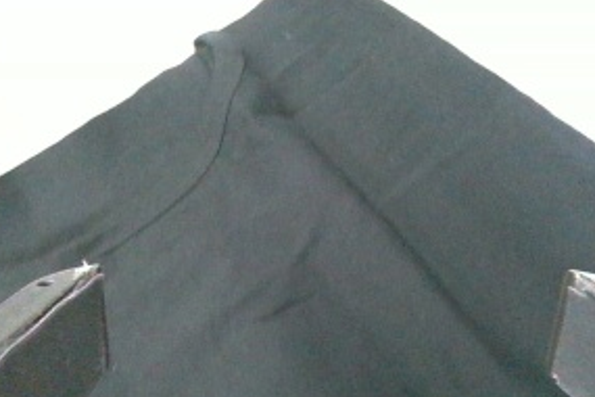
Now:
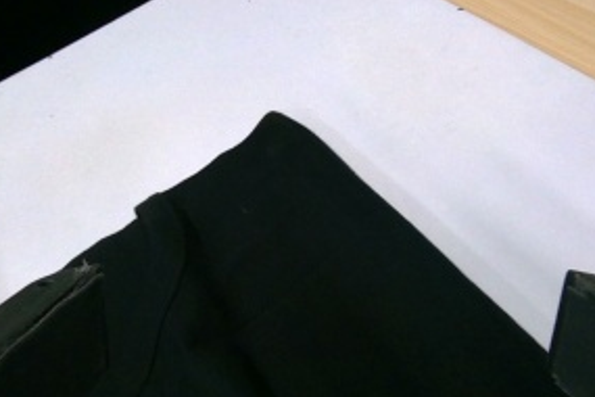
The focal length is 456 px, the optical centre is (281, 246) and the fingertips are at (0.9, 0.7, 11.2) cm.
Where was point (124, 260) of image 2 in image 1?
[187, 79]
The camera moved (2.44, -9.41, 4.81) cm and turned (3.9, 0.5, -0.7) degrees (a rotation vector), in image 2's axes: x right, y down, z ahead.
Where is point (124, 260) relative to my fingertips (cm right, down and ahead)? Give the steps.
Match in image 1: (187, 79)
Lens distortion: small
Without the rotation = (187, 79) rotated by (-3.9, -0.5, 0.7) degrees = (187, 112)
Shift in y = 112 - 260 = -148 px
Pixels from centre = 112 - 246 = -134 px
Depth = (focal length * move down - pixels from centre * move ahead) / shift = (456 * (-9.41) - (-134) * 4.81) / (-148) = (-4290.96 - (-644.54)) / (-148) = -3646.42 / (-148) = 24.6 cm
Right of the camera = (x - centre x) * depth / focal length = (124 - 281) * 24.6 / 456 = -8.5 cm
Down from the camera = (y - centre y) * depth / focal length = (260 - 246) * 24.6 / 456 = 0.8 cm
Offset = (right, down, depth) - fingertips = (-8.5, 0.8, 24.6) - (0.9, 0.7, 11.2) = (-9.4, 0.1, 13.4) cm
Would closing now pinch that exact spot? no
